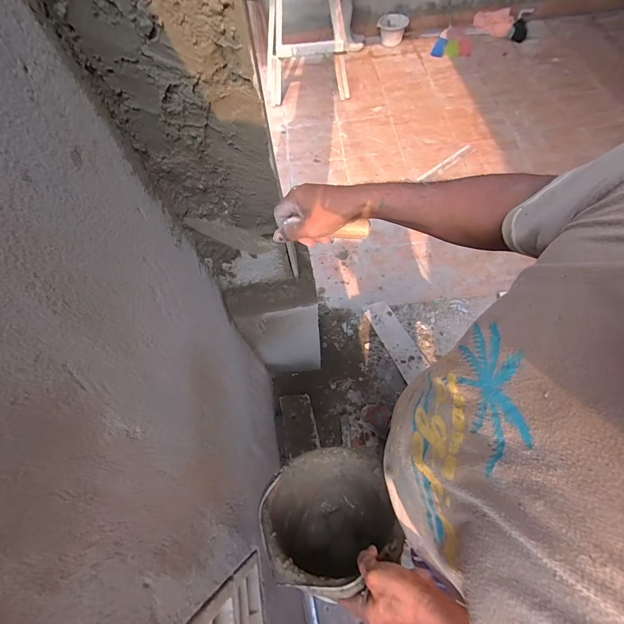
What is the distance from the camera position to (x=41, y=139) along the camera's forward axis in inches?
11.89

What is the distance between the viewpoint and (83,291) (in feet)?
1.027

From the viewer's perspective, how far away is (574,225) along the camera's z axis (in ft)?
0.794

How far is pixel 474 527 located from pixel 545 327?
0.166m

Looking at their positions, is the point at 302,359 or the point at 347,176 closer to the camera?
the point at 302,359

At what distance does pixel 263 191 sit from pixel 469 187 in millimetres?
368

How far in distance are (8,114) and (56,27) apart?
0.176 meters

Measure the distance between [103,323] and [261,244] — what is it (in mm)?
246

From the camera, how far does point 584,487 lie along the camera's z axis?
0.180m

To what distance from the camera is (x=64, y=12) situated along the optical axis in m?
0.356

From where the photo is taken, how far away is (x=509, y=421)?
23.9cm

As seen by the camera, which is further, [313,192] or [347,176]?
[347,176]

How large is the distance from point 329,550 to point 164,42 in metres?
0.854

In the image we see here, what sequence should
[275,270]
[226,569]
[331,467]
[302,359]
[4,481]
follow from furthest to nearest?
[302,359] > [275,270] > [331,467] > [226,569] > [4,481]

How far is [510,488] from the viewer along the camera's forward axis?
0.227m

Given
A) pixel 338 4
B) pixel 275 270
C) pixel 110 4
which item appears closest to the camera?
pixel 110 4

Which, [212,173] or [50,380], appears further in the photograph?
[212,173]

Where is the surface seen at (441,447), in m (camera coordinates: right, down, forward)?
(0.132, 0.138, 0.327)

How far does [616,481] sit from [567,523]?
1.59 inches

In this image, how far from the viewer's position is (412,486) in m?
0.375

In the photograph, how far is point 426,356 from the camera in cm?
154.0

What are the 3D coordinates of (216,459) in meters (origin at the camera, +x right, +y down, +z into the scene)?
(-0.175, 0.270, 0.589)

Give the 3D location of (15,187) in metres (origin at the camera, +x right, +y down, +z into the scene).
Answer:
(-0.239, -0.100, 0.258)
